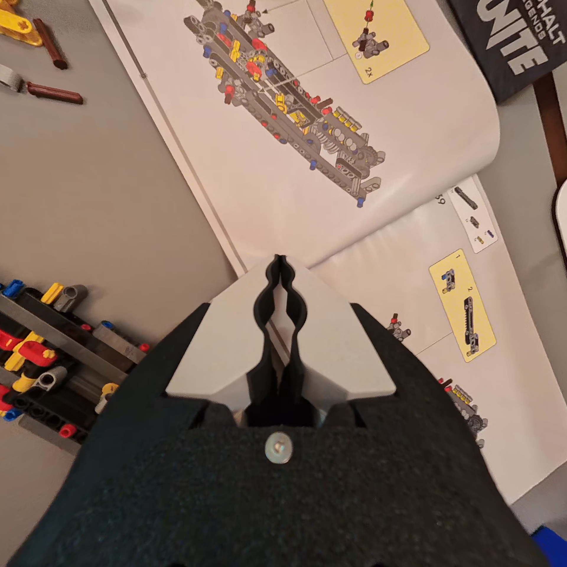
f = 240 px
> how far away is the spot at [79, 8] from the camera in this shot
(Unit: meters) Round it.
0.13 m
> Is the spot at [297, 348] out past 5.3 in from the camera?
no
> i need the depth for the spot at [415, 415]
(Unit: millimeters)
59 mm
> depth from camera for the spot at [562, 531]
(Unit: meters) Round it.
0.21 m
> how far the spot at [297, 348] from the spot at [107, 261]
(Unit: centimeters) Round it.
13 cm
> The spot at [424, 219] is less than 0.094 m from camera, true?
no
